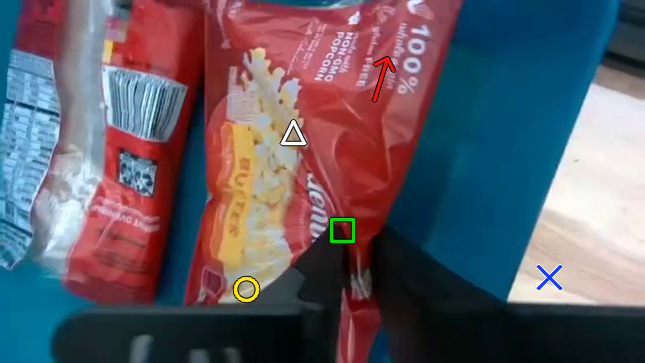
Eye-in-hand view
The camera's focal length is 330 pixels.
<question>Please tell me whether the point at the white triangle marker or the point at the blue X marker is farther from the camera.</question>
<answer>The point at the blue X marker.</answer>
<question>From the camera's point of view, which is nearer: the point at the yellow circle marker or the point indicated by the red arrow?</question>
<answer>The point indicated by the red arrow.</answer>
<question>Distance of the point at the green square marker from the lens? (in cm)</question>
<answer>9.8 centimetres.</answer>
